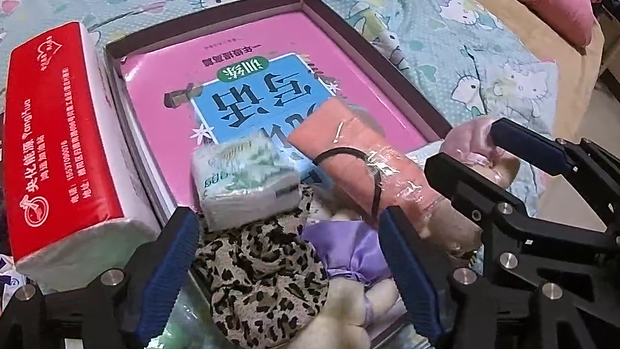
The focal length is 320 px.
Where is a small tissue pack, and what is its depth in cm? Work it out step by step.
Location: (244, 180)
Edge pixels: (197, 195), (294, 162)
Apparent span = √((294 − 197)² + (195 − 162)²) = 102 px
True span ≈ 5.7 cm
Distance from the camera = focal length × true span / apparent span = 320 × 5.7 / 102 = 17.9 cm
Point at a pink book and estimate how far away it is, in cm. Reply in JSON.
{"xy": [242, 80], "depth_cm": 28.6}
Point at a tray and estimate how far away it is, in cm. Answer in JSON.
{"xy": [171, 119], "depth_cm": 25.0}
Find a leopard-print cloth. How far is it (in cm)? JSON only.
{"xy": [263, 281], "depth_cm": 15.3}
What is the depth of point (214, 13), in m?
0.303
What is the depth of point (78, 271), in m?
0.133
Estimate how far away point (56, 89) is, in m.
0.161
